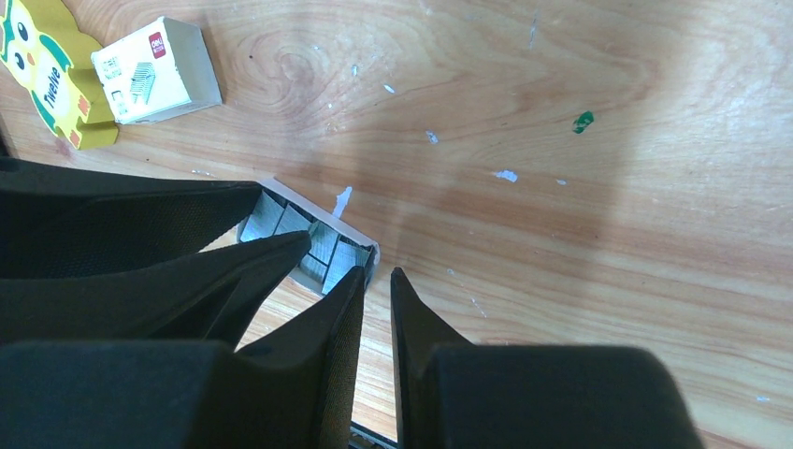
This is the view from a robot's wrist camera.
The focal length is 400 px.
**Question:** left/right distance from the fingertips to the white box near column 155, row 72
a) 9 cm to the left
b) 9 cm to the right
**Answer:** a)

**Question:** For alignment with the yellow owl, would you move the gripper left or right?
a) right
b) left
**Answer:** b)

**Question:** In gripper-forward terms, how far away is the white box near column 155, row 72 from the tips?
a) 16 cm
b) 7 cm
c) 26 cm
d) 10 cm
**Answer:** b)

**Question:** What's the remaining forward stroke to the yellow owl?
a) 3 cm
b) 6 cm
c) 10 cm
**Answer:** c)

